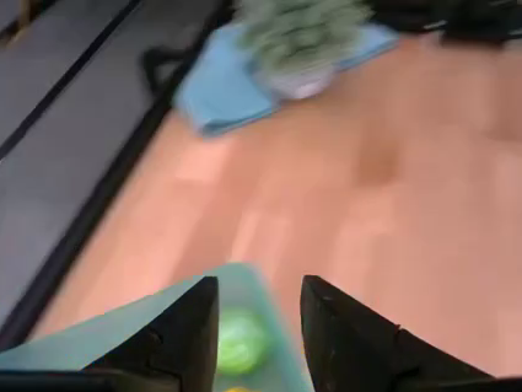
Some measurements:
### Needed: the hand-frame displacement taking the fingertips to the blue cloth at <222, 91>. [inches] A rough figure will do.
1 left, 2 up, 18 forward

### Can you see if the teal tray at <106, 338> is left of the fingertips? Yes or no?
Yes.

### How far apart are the jaw tips and the green fruit at <241, 341> (inches)? A rough figure will do.
8

### on the wrist cam picture how far up or down is the teal tray at <106, 338> from where the fingers aim
[inches] A rough figure will do.
5 down

### how far do I still have to push forward to be even with the teal tray at <106, 338>
[inches] A rough figure will do.
7

